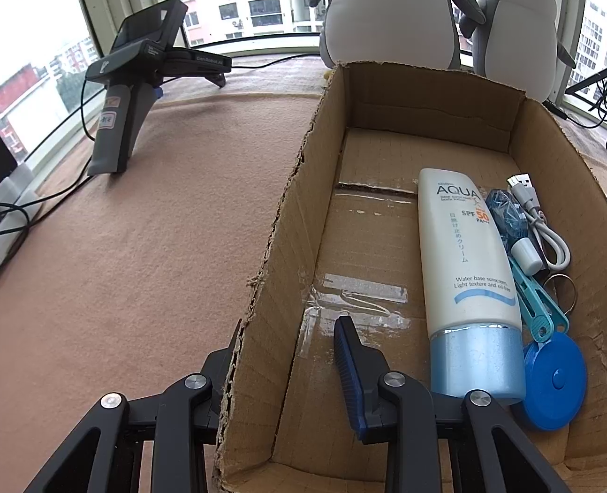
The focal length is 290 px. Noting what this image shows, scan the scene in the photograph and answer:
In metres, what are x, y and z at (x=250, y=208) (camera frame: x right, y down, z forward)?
(-0.035, -0.026, 0.188)

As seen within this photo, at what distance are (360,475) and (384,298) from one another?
0.086m

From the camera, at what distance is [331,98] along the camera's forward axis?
0.527 ft

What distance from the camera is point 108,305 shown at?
0.496ft

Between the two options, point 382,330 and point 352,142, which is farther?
point 352,142

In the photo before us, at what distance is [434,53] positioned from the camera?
25.5 cm

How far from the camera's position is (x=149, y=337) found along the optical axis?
13.8cm

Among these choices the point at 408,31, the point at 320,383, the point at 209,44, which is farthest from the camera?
the point at 209,44

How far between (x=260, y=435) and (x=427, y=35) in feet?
1.232

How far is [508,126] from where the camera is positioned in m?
0.186

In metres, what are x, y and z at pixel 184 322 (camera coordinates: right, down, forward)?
(-0.064, 0.041, 0.143)

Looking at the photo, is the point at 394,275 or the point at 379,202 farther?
the point at 379,202

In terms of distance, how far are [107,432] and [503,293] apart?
0.469 feet

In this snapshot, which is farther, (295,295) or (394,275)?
(394,275)

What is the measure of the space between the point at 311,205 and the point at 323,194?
1.10 inches

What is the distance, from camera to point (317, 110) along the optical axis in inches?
5.36

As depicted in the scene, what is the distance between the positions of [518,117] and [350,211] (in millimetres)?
176

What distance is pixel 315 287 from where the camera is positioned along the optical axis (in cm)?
14.5

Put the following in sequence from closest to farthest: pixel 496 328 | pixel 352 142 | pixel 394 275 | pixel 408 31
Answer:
pixel 496 328 → pixel 394 275 → pixel 352 142 → pixel 408 31

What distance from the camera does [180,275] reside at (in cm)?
16.1

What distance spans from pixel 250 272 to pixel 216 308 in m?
0.028

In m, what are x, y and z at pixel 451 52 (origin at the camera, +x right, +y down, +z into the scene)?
(0.178, -0.232, 0.254)

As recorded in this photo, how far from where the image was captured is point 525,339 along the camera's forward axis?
0.112 meters
